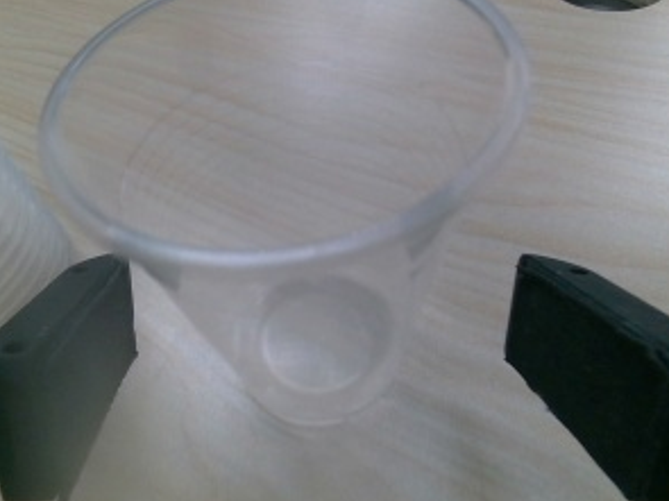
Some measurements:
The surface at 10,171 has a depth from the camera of 5 inches.
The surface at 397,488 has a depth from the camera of 5 inches.
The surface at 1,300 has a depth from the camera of 5 inches.
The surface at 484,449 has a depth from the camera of 5 inches.
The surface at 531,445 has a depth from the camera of 5 inches.
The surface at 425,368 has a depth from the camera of 6 inches.
